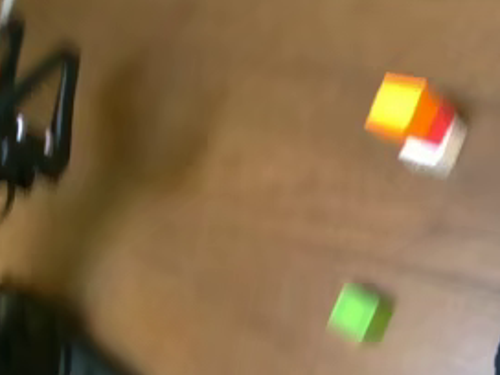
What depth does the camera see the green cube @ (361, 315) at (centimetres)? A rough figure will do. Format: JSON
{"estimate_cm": 37}
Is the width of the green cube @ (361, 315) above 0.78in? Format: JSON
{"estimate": true}
